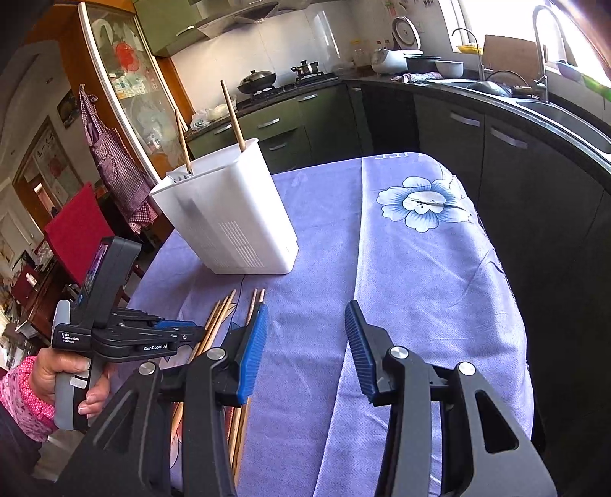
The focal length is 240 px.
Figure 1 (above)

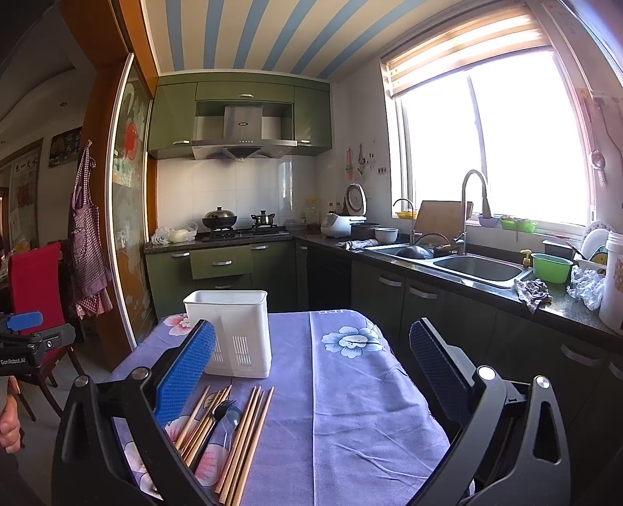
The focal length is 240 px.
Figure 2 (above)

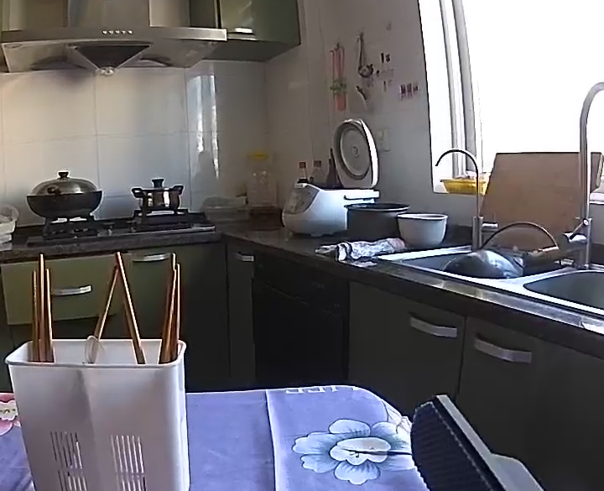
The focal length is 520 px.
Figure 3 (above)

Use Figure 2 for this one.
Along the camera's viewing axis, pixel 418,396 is 32.3 cm out.
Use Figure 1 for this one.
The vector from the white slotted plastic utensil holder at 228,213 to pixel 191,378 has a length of 18.9 cm.
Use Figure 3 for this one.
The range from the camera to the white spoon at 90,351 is 41.3 cm.
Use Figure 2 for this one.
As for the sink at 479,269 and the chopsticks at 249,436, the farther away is the sink.
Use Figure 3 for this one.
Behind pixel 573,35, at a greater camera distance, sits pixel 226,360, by 79.1 cm.
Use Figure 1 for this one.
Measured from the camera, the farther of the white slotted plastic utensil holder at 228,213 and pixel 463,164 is pixel 463,164.
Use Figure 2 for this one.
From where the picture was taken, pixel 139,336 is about 127.7 cm away.
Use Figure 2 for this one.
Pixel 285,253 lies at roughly 201.7 cm from the camera.
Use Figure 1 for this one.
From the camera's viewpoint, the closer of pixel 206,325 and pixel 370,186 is pixel 206,325.
